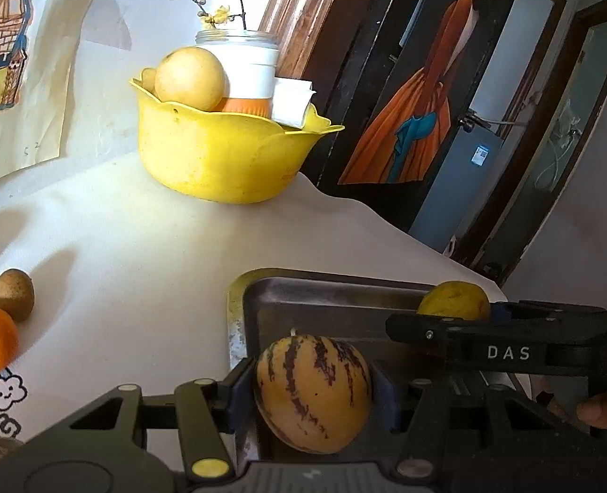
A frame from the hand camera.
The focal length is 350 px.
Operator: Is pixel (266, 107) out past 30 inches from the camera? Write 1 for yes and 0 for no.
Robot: 0
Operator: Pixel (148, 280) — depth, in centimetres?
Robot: 21 centimetres.
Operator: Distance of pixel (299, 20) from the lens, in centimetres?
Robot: 37 centimetres.
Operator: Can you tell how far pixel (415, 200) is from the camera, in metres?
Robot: 1.30 metres.
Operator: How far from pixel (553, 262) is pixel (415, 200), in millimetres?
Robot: 604 millimetres.
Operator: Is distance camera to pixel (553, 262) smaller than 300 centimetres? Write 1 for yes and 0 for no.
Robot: 1
